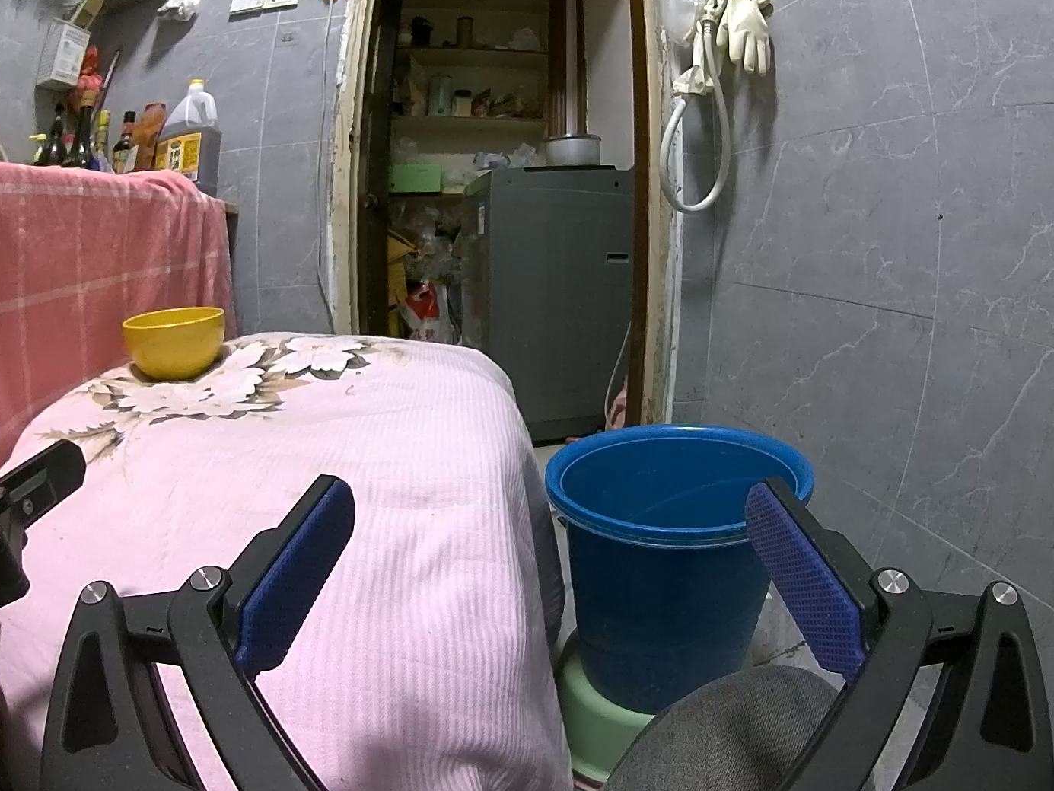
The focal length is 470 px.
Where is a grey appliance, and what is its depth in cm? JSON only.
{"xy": [561, 294], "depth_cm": 135.8}
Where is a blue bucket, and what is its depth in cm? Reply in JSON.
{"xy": [675, 556], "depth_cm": 31.9}
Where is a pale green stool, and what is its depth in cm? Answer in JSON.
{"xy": [599, 724], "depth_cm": 39.3}
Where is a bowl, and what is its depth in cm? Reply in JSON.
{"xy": [173, 341], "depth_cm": 37.8}
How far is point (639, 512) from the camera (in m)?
0.554
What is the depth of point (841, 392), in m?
0.664
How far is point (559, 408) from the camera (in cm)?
143.8
